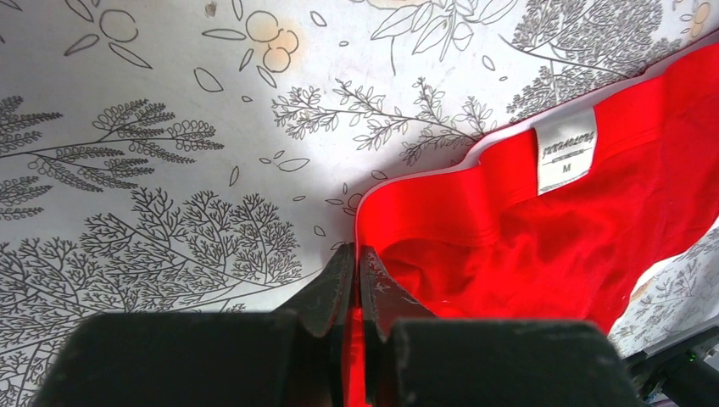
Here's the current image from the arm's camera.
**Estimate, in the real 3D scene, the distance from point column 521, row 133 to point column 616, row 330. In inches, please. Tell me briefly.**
11.6 inches or so.

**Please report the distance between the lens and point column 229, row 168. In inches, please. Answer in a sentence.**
I'd say 4.8 inches.

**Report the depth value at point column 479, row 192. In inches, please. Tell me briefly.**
Somewhere near 6.4 inches.

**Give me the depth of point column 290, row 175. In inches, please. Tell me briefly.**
Estimated at 5.2 inches.

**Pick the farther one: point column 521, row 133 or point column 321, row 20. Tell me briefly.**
Probably point column 521, row 133.

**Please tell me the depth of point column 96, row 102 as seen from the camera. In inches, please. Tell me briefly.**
Close to 3.9 inches.

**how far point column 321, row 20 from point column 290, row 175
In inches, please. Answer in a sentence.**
My estimate is 2.1 inches.

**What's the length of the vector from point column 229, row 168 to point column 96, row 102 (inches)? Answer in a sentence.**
It's about 1.6 inches.

